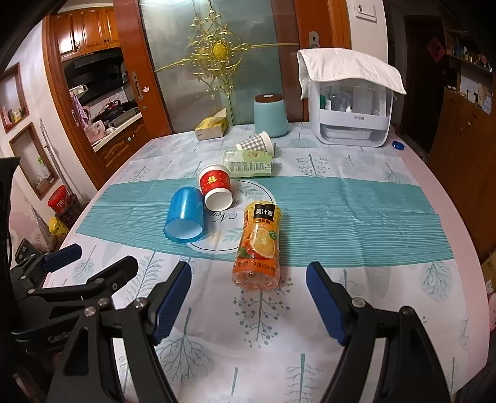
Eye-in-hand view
Towing the red paper cup at [214, 179] and the orange juice bottle at [255, 269] away from the lens together, is the orange juice bottle at [255, 269] the trailing one? yes
With a depth crop keeping only points closer than some threshold, which of the red paper cup at [214, 179] or the orange juice bottle at [255, 269] could be kept while the other is removed? the orange juice bottle
If the image were displayed upside down on a monitor, which of the red paper cup at [214, 179] or the orange juice bottle at [255, 269] would a viewer see further up the screen? the orange juice bottle
